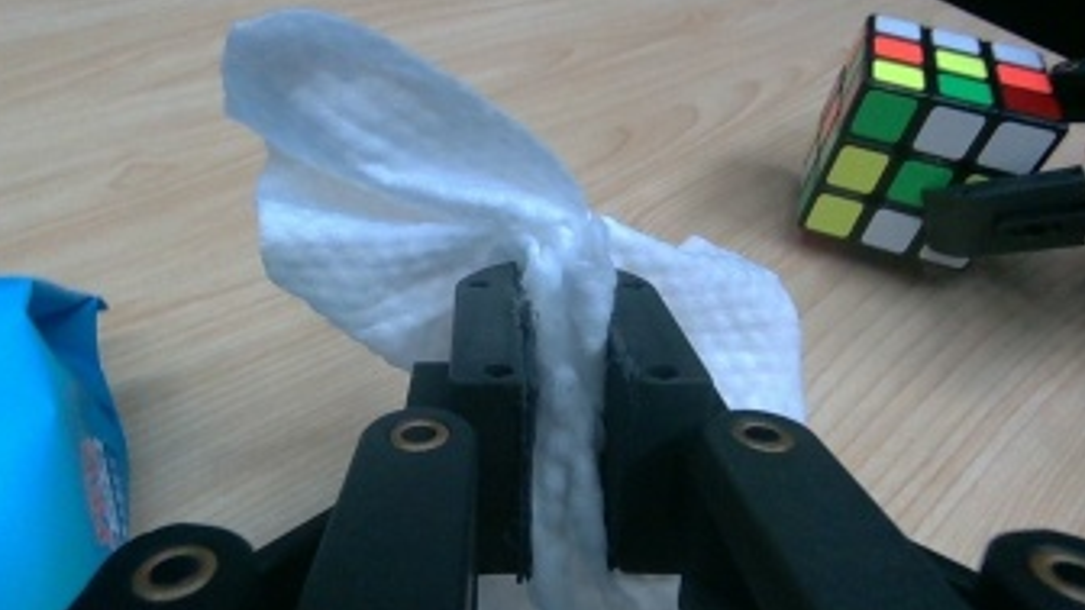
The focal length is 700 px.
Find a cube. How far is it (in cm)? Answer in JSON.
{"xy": [944, 117], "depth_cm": 20.2}
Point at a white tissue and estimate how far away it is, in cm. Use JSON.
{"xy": [414, 192], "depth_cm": 13.0}
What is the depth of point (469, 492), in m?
0.063
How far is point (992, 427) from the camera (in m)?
0.207
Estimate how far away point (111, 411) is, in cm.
15.9
